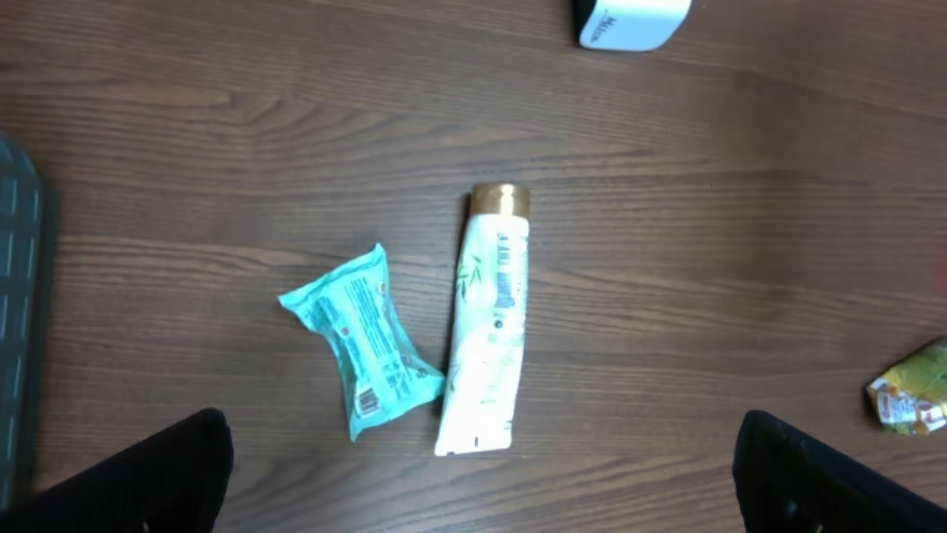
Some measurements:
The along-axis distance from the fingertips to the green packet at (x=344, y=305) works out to twenty-three centimetres.
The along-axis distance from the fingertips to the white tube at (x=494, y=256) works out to twenty-six centimetres.
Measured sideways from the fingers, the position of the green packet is ten centimetres to the left.
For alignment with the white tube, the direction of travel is right.
